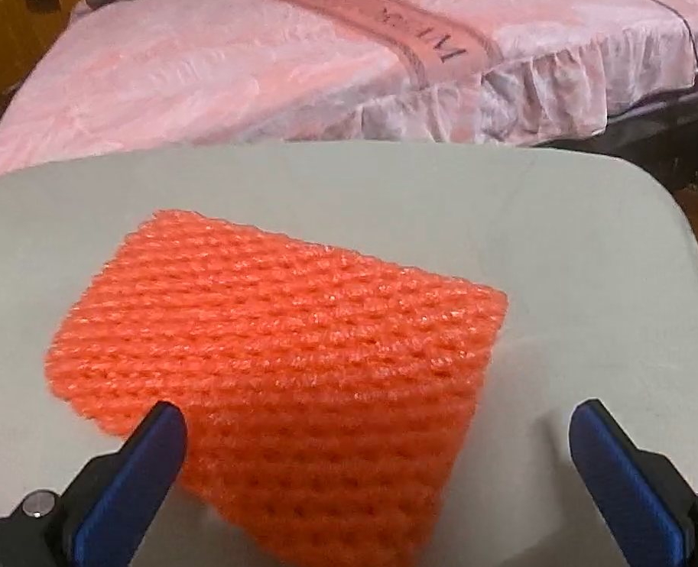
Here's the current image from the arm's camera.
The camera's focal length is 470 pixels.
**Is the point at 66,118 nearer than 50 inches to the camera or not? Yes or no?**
Yes.

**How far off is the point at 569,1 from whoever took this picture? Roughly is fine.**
Roughly 24 inches.

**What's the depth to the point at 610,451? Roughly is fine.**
Roughly 3 inches.

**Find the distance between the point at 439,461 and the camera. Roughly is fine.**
Roughly 4 inches.

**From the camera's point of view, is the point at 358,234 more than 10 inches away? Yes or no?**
No.

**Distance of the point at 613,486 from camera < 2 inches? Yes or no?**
No.

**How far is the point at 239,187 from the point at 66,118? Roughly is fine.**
Roughly 18 inches.

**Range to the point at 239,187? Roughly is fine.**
Roughly 9 inches.

